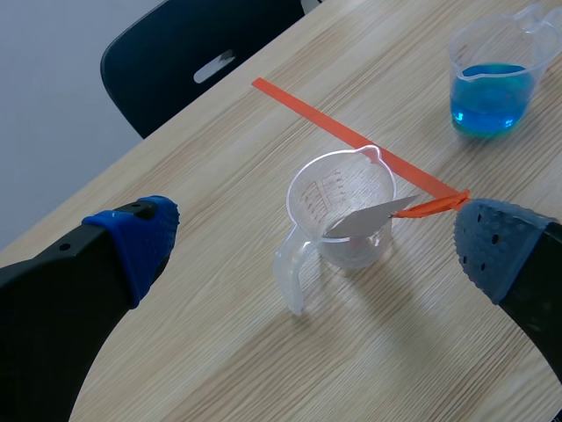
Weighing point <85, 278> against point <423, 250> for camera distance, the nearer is point <85, 278>.
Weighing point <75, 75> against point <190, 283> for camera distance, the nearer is point <190, 283>.
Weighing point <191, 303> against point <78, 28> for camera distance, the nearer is point <191, 303>.
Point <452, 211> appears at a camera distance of 0.346 m.
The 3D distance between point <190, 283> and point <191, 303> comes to 0.025 m.
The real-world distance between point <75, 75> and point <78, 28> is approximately 0.164 m.
